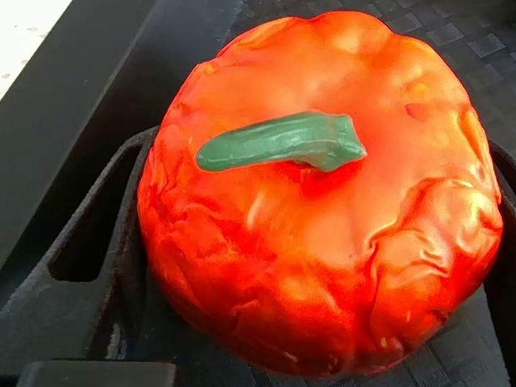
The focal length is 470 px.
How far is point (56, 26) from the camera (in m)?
0.151
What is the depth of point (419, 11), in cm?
18.6
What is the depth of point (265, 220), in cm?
7.8
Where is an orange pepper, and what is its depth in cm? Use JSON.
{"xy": [319, 191], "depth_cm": 8.1}
